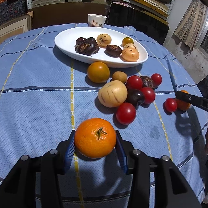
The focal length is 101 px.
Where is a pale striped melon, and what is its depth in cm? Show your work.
Pixel: (112, 93)
Edge pixels: (105, 84), (121, 104)
Size in the image = sqrt((121 - 105)**2 + (104 - 84)**2) = 26 px
Physical size ~ 3.4 cm
Depth = focal length * physical size / size in the image = 101 * 3.4 / 26 = 13.2 cm
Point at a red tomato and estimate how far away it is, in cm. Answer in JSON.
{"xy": [170, 105], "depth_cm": 16.0}
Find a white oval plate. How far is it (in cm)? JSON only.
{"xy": [67, 39], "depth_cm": 23.7}
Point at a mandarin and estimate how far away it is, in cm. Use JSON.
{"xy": [93, 142], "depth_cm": 8.9}
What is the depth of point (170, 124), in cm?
15.8
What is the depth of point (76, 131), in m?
0.10
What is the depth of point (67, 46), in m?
0.22
